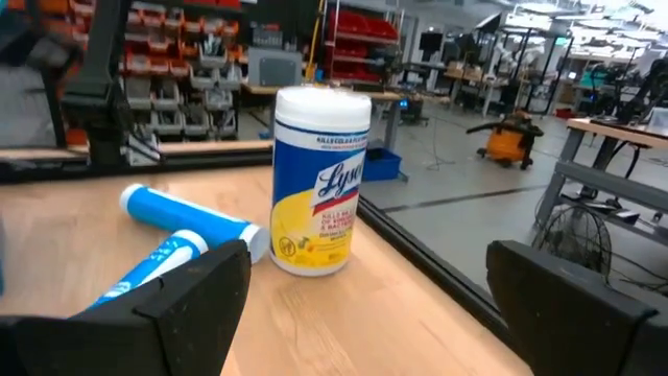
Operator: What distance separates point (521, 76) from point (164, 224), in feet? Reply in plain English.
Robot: About 19.2 feet, straight-line.
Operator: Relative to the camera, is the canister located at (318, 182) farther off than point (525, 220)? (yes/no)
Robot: no
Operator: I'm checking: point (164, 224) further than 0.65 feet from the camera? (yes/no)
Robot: yes
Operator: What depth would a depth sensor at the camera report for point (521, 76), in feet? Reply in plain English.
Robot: About 16.7 feet from the camera.
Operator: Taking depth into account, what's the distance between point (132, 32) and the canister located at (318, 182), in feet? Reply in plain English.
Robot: 6.7 feet or so.
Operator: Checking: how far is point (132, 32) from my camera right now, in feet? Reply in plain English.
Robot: 6.0 feet from the camera.
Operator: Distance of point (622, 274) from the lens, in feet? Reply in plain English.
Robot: Estimated at 6.7 feet.
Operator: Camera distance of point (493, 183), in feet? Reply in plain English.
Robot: Depth: 10.5 feet.
